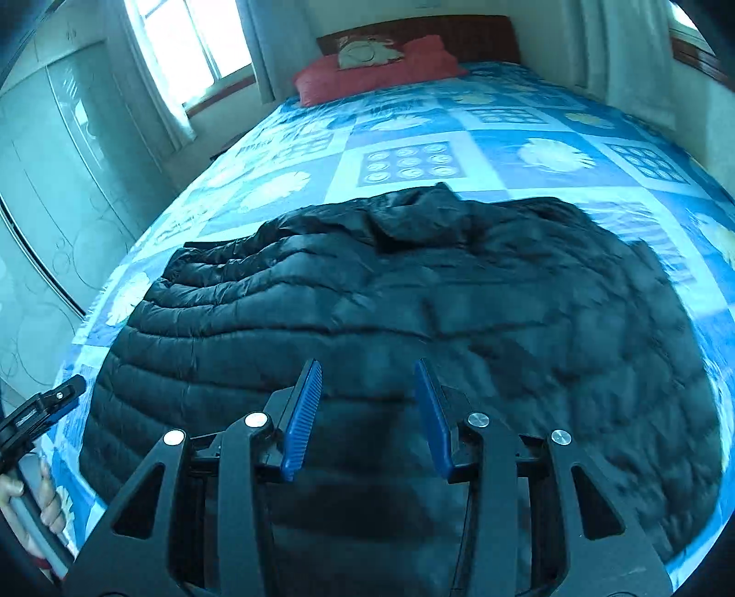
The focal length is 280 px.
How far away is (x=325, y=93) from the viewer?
3.447ft

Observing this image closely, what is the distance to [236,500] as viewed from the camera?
0.144 ft

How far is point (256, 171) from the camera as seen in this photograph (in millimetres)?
582

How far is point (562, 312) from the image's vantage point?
5.39 inches

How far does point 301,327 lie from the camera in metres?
0.158

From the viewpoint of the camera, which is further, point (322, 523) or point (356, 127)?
point (356, 127)

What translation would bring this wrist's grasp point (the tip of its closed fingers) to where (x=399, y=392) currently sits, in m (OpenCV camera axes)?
(0.014, 0.010, 0.000)

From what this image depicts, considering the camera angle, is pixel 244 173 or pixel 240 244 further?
pixel 244 173

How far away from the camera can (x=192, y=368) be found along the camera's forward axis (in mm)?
163

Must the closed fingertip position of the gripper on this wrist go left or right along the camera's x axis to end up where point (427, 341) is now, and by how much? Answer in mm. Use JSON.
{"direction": "right", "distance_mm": 31}

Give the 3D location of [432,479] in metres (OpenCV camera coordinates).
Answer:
(0.030, 0.084, 0.107)

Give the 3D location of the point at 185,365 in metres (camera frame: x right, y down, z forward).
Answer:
(-0.129, 0.049, 0.166)

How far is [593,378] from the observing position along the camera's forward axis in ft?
0.369

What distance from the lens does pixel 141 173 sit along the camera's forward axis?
1571 mm

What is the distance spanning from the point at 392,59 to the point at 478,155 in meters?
1.074

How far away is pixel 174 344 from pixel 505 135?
56.4 centimetres

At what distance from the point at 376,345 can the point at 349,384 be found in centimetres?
2.5

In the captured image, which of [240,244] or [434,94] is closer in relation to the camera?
[240,244]

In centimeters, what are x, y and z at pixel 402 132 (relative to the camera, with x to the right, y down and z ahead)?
(7.2, -33.7, 50.6)

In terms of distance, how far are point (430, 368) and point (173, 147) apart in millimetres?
2507

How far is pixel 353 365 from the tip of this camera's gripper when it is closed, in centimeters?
1.4

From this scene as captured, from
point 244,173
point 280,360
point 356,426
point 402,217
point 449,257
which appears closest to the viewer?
point 356,426

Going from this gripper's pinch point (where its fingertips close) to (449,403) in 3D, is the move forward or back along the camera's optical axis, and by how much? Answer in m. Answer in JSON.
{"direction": "back", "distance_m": 0.045}

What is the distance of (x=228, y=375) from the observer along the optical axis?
152 mm

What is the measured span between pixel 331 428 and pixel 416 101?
2.833 ft

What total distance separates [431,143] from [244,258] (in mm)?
379

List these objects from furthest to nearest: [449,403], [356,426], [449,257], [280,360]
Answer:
[449,257] > [280,360] > [356,426] > [449,403]
